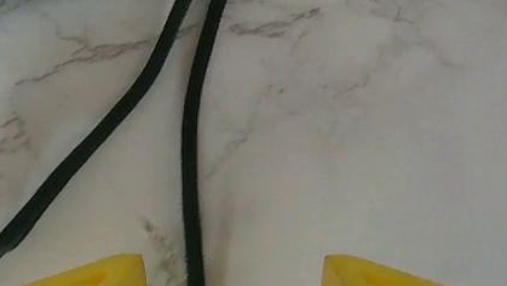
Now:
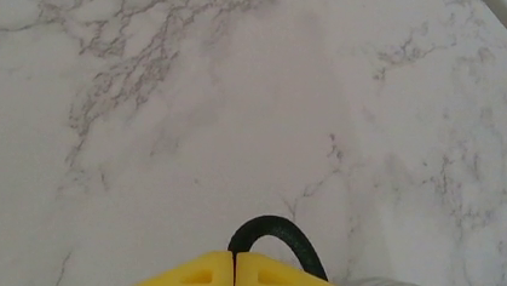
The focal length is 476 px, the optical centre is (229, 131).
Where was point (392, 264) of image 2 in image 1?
out of view
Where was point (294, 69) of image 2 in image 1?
out of view
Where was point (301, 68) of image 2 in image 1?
out of view
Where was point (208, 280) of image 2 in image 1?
on the gripper
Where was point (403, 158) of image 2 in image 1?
out of view
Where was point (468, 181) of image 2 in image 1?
out of view
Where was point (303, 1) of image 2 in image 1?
out of view
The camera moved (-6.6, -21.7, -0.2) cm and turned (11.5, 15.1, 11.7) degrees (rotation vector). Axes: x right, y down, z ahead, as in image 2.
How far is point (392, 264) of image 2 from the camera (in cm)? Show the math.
Match in image 1: out of view, so can't triangulate
Depth by eye ~ 24.1 cm
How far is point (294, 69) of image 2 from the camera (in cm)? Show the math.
Match in image 1: out of view, so can't triangulate
Depth by eye ~ 26.5 cm
